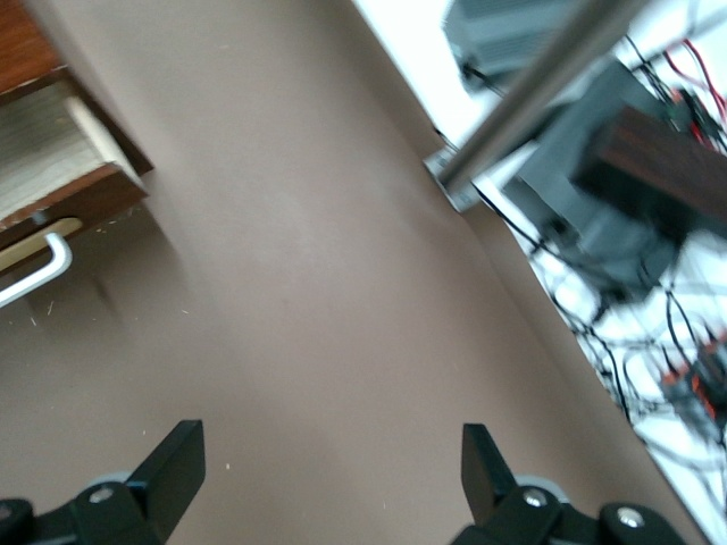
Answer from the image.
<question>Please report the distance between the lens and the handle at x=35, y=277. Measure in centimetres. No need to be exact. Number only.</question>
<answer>36</answer>
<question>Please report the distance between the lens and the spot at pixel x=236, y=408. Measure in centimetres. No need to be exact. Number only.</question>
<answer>52</answer>
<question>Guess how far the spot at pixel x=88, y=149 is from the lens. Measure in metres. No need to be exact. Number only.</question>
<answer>0.42</answer>
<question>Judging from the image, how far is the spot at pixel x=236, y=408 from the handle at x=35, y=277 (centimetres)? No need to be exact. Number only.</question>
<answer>25</answer>
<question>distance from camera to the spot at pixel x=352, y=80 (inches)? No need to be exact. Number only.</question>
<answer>24</answer>
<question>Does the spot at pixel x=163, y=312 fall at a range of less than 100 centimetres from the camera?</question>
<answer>yes</answer>
